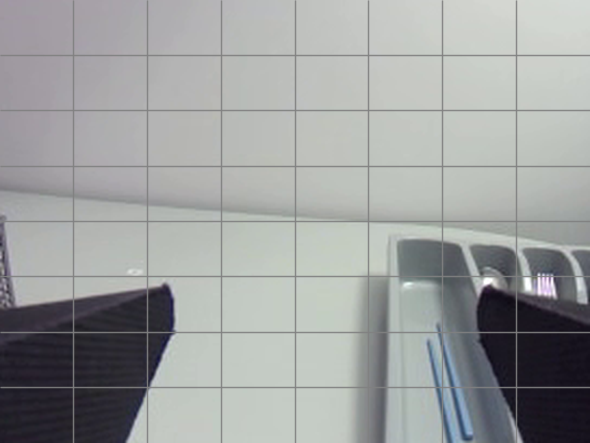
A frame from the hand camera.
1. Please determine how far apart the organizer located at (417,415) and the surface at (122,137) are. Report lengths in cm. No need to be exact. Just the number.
67
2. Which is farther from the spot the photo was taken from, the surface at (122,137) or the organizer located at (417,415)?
surface at (122,137)
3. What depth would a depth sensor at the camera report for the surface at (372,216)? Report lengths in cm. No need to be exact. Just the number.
82
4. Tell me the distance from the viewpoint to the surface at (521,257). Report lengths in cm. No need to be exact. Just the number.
51
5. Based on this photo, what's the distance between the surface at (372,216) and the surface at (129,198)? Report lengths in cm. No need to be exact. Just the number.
43
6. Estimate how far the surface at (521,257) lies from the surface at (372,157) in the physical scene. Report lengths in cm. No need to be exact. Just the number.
34
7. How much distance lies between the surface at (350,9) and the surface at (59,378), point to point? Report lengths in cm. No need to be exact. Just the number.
75
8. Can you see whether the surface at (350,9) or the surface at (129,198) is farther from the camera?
surface at (129,198)
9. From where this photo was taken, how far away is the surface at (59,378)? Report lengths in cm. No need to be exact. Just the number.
7
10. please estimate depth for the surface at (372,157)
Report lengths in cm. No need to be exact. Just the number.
79
